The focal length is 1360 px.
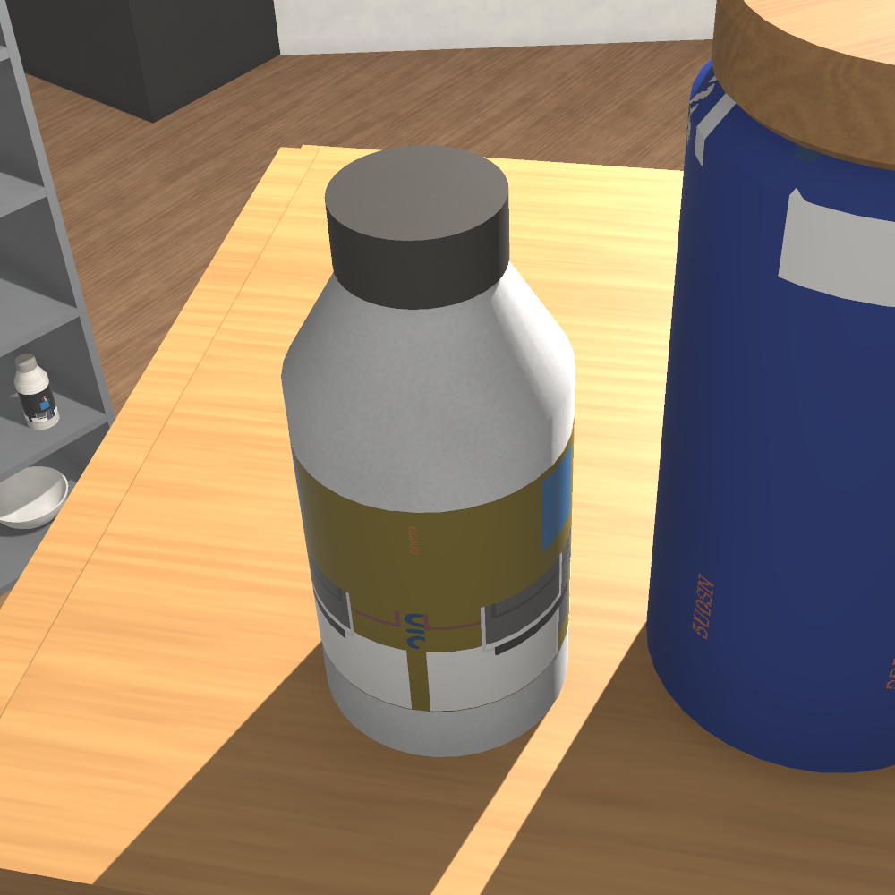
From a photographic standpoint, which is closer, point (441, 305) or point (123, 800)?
point (441, 305)

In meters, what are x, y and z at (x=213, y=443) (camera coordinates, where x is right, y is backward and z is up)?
(-0.061, -0.356, 0.001)

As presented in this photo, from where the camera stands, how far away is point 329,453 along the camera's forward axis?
23.2cm

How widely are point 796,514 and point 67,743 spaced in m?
0.158

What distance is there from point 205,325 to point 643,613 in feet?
0.532

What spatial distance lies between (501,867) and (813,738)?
6.4 centimetres

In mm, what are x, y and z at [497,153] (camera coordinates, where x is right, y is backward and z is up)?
(113, -3095, 669)

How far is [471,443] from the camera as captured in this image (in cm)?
22.5

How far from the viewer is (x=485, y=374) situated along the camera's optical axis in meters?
0.224

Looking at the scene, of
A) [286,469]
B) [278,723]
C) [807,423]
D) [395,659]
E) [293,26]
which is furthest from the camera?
[293,26]

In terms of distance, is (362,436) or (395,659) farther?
(395,659)

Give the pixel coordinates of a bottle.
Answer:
(433, 459)

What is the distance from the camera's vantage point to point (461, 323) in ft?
0.727

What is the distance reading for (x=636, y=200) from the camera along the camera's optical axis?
1.436ft

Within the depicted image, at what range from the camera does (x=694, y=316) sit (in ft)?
0.732

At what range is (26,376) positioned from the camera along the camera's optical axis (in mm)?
2026

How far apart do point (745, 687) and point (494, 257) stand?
0.098 m

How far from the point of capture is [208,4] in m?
3.261
